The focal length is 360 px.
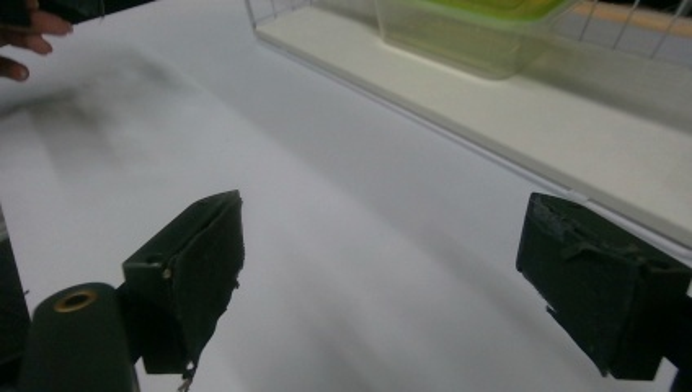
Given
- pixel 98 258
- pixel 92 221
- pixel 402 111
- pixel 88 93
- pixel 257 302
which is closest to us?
pixel 257 302

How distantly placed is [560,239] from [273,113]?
24.6cm

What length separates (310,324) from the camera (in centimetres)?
16.5

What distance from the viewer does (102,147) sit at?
273mm

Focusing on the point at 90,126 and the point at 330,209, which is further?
the point at 90,126

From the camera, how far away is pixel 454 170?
225 millimetres

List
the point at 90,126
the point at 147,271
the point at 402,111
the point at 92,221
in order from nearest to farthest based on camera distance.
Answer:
1. the point at 147,271
2. the point at 92,221
3. the point at 402,111
4. the point at 90,126

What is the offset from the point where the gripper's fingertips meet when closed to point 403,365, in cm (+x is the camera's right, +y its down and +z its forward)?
(1.6, 6.5, 3.8)

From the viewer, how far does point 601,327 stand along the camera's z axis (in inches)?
2.67

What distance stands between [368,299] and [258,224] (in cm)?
7.9

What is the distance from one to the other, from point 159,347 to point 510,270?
16.0cm

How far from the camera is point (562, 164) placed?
0.202 metres

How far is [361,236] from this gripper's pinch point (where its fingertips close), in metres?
0.086

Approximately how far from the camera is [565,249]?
2.96 inches

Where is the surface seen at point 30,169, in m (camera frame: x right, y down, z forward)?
(-0.235, -0.020, 0.262)

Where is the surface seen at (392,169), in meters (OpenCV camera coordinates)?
(0.031, -0.017, 0.231)

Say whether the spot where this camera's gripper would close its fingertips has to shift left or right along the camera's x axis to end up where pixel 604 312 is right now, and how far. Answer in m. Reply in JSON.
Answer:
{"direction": "right", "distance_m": 0.040}

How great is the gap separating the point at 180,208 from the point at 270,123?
0.096 metres

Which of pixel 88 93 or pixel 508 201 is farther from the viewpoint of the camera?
pixel 88 93

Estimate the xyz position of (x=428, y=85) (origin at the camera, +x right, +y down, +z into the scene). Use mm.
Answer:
(63, -83, 268)

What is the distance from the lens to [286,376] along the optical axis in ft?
0.494

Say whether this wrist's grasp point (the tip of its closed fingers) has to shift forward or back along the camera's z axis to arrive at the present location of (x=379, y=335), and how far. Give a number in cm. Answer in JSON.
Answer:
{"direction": "forward", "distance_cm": 4.7}

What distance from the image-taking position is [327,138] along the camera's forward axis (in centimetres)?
25.9

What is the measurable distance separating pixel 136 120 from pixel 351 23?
0.723 feet

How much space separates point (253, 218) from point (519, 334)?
0.495ft

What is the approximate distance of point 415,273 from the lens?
179mm

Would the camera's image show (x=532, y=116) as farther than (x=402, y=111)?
No
